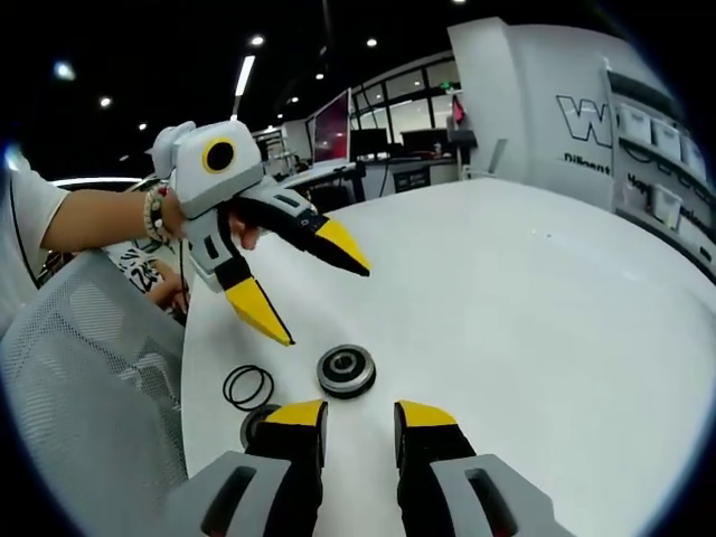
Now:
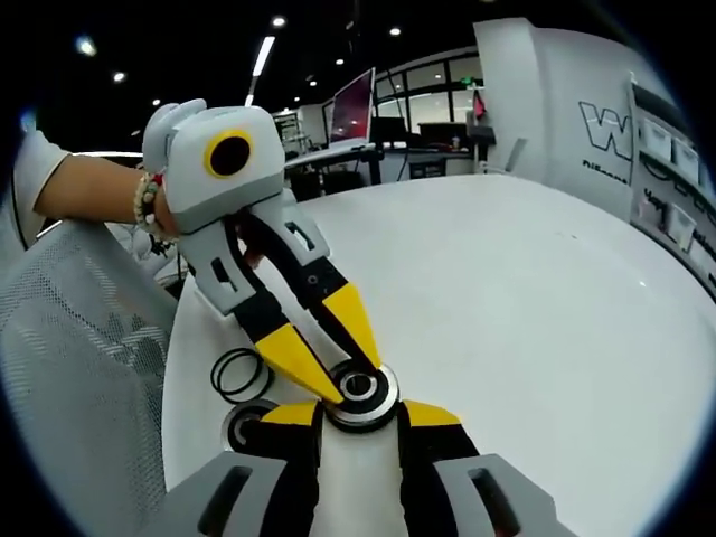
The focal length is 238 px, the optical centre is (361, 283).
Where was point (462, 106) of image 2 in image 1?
[443, 111]
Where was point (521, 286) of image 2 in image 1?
[492, 290]
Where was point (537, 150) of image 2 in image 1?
[518, 149]
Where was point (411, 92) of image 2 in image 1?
[391, 101]
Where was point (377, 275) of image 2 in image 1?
[360, 291]
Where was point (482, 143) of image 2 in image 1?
[464, 147]
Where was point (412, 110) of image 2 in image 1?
[393, 119]
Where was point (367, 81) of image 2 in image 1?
[345, 100]
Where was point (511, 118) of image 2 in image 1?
[491, 119]
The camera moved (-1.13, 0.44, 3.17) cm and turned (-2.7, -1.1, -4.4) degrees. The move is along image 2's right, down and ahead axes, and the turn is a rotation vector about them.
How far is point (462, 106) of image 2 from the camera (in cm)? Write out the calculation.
In image 1: (443, 111)
Lens distortion: too large to triangulate
Estimated depth: about 200.4 cm
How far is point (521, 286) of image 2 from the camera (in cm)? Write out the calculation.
In image 1: (492, 290)
Lens distortion: too large to triangulate
Estimated depth: about 18.9 cm
